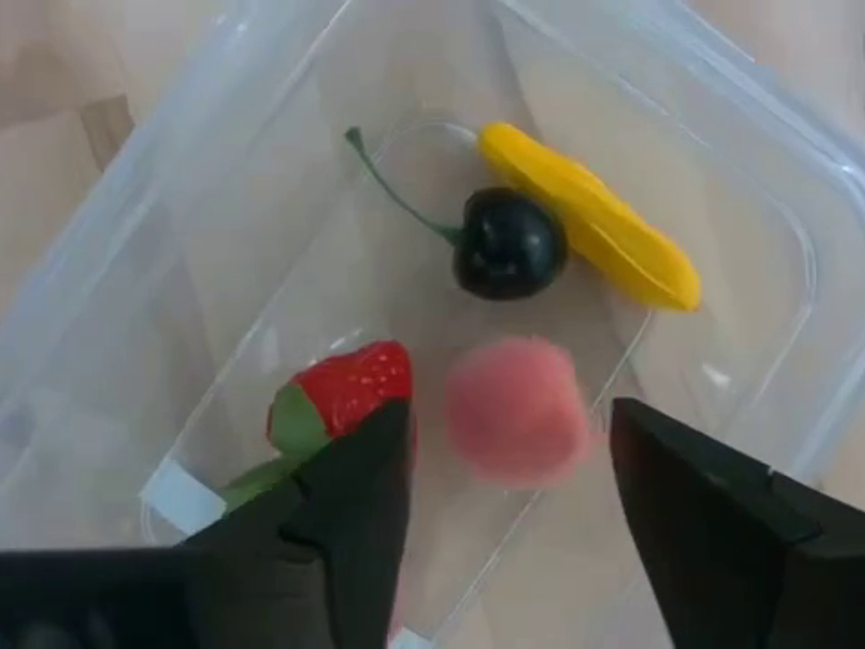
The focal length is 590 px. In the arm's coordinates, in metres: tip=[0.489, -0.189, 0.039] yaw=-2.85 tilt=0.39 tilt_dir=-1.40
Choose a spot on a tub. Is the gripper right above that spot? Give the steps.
Tub: at (837, 235)
Where the gripper would land: (511, 403)
Offset right in the picture: about 0.088 m
Offset up in the picture: about 0.043 m
Picture right, in the arm's axes = (cos(yaw), sin(yaw)) = (cos(-2.85), sin(-2.85)) = (-0.958, -0.287)
Picture up, in the arm's axes = (-sin(yaw), cos(yaw)) = (0.287, -0.958)
Move = offset right * picture right + offset up * picture up = 0.088 * (-0.958, -0.287) + 0.043 * (0.287, -0.958) = (-0.072, -0.066) m
New position = tip + move = (0.489, -0.189) + (-0.072, -0.066) = (0.417, -0.255) m
Length of the move = sqrt((-0.072)^2 + (-0.066)^2) = 0.098 m
Lined up (within 0.02 m)? 0.098 >= 0.02, so no
